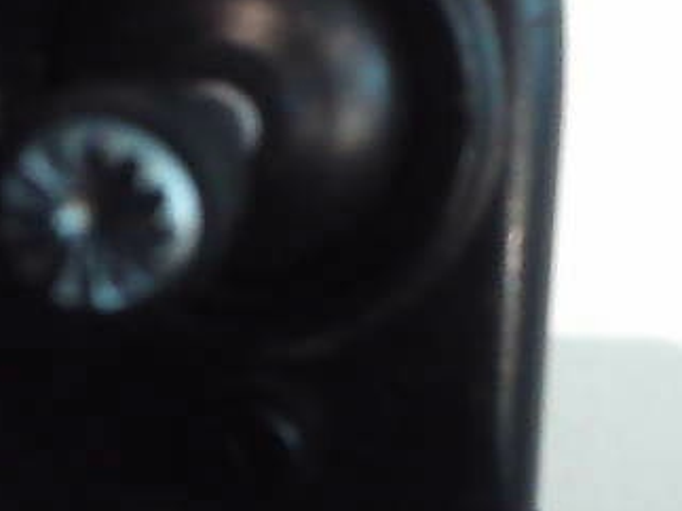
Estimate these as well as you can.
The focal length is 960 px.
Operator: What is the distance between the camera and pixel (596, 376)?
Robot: around 107 mm
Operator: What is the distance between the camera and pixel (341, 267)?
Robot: around 65 mm
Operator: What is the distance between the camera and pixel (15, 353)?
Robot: around 70 mm
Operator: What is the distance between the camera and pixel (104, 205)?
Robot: around 57 mm
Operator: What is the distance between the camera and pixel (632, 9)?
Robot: around 89 mm
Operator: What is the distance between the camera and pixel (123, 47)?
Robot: around 62 mm
